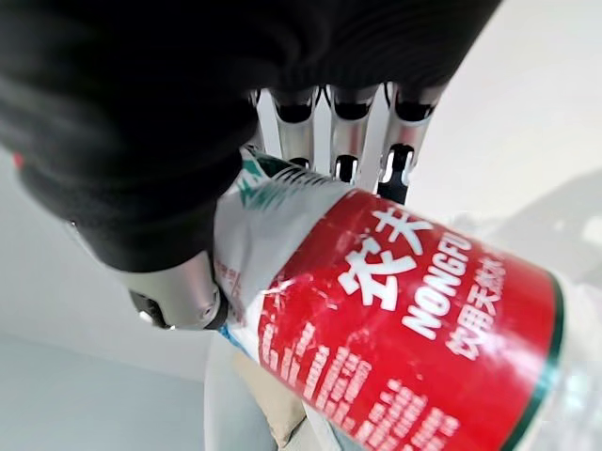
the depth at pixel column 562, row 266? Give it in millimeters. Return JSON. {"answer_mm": 209}
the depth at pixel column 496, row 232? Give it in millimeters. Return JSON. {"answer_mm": 268}
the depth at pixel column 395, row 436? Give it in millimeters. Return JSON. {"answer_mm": 74}
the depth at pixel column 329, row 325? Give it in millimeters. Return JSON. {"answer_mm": 77}
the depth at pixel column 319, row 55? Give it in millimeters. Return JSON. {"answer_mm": 60}
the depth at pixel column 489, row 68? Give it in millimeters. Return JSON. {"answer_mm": 354}
